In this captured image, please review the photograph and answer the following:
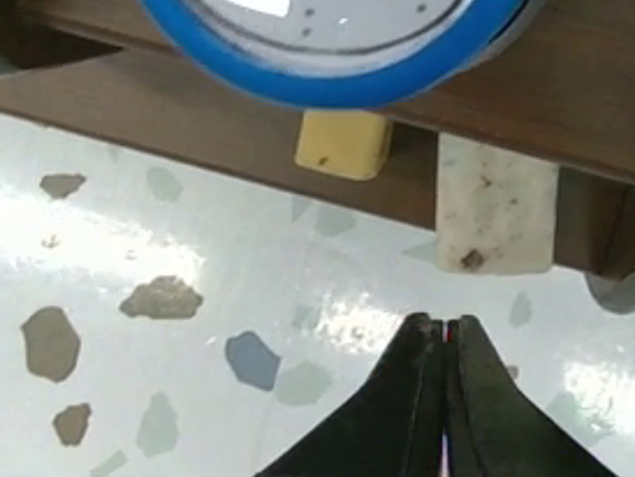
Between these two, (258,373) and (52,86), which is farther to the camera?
(258,373)

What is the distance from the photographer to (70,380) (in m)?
0.234

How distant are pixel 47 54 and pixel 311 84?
9.2 cm

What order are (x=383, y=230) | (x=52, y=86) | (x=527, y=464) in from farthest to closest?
1. (x=383, y=230)
2. (x=52, y=86)
3. (x=527, y=464)

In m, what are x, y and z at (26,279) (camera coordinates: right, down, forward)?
(-0.069, 0.010, 0.230)

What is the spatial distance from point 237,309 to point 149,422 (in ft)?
0.123

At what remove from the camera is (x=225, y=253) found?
22.0 centimetres

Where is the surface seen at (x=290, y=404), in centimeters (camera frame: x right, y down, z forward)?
(-0.6, 4.0, 22.6)

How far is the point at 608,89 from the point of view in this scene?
11.3cm

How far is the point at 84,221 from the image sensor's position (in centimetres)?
22.5

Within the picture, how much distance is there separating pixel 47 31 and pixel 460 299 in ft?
0.374

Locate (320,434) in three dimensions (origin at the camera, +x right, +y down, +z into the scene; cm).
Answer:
(0.1, 2.0, 9.6)

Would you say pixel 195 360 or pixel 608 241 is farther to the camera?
pixel 195 360

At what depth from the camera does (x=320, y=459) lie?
8.8 centimetres

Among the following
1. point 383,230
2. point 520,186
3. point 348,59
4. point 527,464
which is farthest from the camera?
point 383,230

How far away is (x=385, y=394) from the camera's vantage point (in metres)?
0.106

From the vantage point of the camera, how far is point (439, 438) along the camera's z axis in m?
0.096

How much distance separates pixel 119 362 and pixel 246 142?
87 mm

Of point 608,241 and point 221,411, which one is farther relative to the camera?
point 221,411

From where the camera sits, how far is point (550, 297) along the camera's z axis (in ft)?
0.686

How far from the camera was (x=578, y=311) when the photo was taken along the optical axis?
0.209 m

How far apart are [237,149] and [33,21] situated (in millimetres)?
48
